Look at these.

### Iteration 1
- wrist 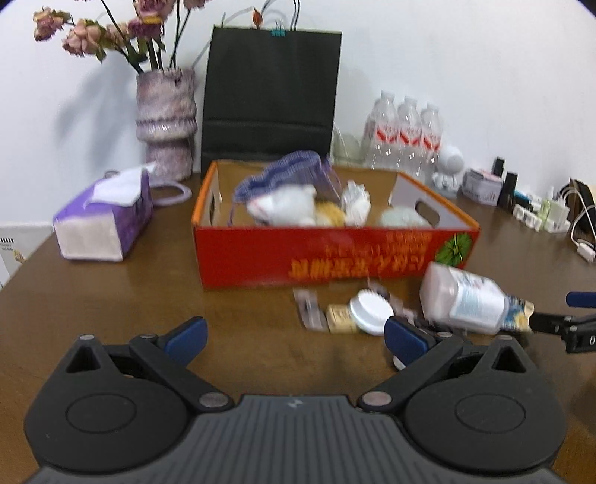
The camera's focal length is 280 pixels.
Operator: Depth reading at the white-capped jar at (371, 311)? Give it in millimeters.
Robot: approx. 225mm

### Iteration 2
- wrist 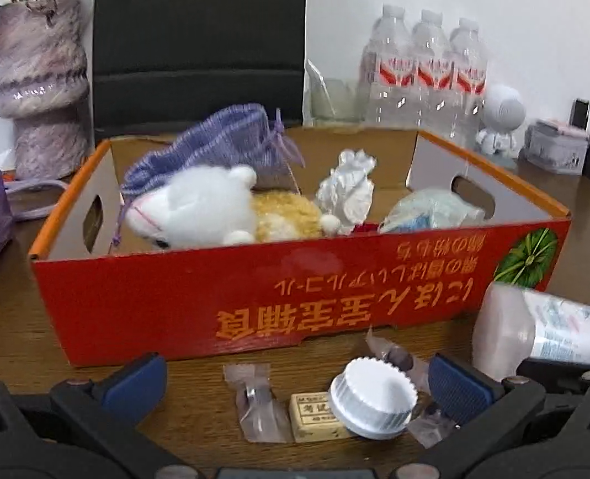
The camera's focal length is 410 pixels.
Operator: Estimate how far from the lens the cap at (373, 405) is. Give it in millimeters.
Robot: approx. 161mm

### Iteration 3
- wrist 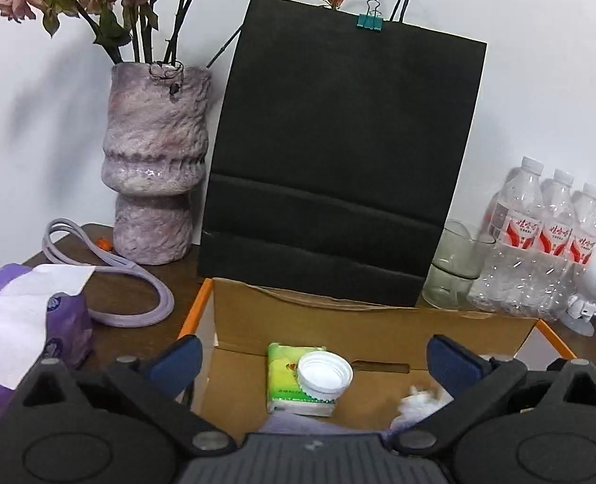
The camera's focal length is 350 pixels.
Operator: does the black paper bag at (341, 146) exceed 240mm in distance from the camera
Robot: yes

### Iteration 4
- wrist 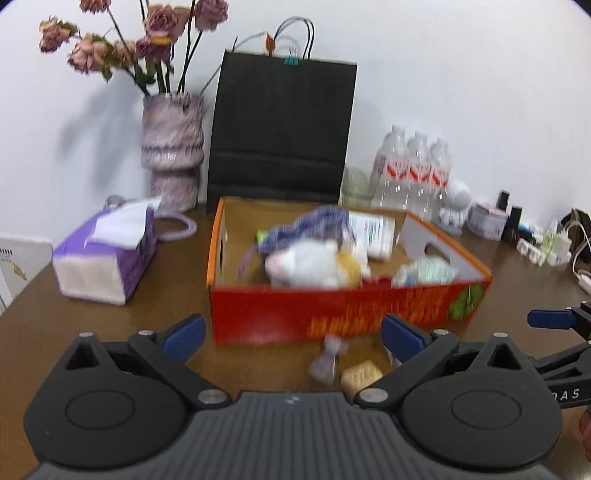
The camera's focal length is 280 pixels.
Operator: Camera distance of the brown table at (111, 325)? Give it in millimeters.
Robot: approx. 236mm
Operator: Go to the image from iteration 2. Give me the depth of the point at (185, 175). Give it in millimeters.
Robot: approx. 190mm
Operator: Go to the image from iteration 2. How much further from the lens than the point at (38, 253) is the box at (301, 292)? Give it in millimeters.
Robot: approx. 39mm
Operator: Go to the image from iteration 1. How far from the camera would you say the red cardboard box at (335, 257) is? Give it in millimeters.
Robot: approx. 267mm
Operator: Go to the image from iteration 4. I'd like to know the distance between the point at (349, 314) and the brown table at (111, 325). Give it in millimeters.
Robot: approx. 244mm
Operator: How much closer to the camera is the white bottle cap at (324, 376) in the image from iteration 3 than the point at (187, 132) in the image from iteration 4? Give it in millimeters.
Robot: 213mm
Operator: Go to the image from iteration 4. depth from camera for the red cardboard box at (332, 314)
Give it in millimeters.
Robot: approx. 240mm
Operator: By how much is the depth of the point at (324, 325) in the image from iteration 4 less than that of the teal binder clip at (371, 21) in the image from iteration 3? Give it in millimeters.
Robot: 60mm
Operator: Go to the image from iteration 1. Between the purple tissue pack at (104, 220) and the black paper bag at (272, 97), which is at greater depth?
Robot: the black paper bag
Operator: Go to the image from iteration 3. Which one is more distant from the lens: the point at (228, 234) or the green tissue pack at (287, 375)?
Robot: the point at (228, 234)
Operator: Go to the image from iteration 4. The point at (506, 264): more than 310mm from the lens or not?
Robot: yes
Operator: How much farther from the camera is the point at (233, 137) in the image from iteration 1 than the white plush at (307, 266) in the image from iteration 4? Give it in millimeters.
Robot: 269mm
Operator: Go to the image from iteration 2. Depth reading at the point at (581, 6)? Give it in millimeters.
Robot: approx. 546mm
